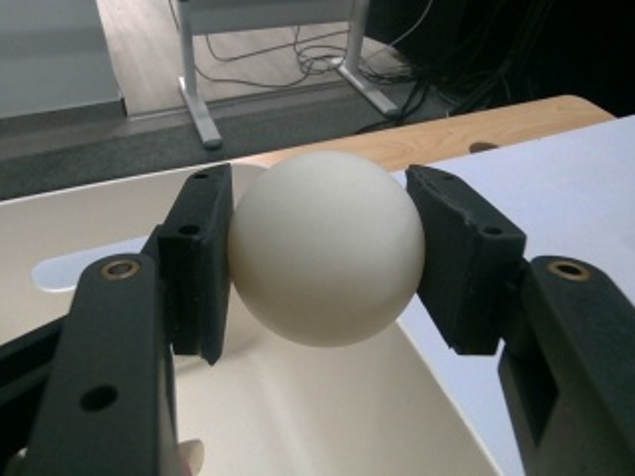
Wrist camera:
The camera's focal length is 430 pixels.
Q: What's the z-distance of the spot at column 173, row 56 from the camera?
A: ~2.163 metres
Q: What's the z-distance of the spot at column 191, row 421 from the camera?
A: ~0.266 metres
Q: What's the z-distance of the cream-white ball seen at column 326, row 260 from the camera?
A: ~0.093 metres
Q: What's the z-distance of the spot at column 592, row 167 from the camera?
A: ~0.515 metres
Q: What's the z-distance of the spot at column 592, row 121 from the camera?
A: ~0.639 metres
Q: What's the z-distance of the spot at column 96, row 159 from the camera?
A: ~1.517 metres
